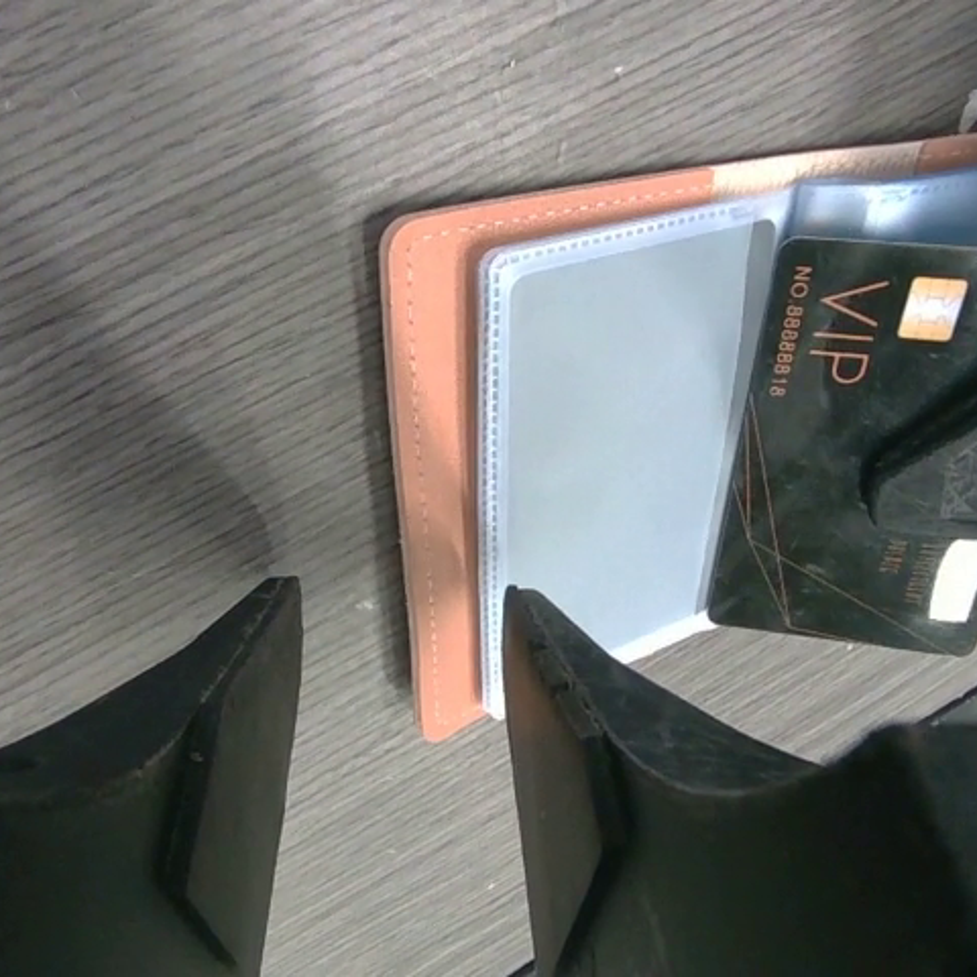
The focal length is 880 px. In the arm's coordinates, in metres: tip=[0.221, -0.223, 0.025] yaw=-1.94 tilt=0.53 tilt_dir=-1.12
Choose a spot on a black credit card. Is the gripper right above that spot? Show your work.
Black credit card: pixel (890, 314)
Where the gripper would land: (367, 558)
Gap right in the image ≈ 0.090 m
Gap up in the image ≈ 0.041 m
Image right, in the arm's axes = (cos(yaw), sin(yaw)) = (cos(-1.94), sin(-1.94)) = (-0.361, -0.933)
Image up, in the arm's axes = (-sin(yaw), cos(yaw)) = (0.933, -0.361)
Move = gap right × image right + gap up × image up = 0.090 × (-0.361, -0.933) + 0.041 × (0.933, -0.361) = (0.006, -0.099) m
Target = tip + move = (0.221, -0.223) + (0.006, -0.099) = (0.227, -0.322) m
Length of the move = √(0.006² + (-0.099)²) = 0.099 m
Lined up (within 0.02 m)? 0.099 ≥ 0.02, so no
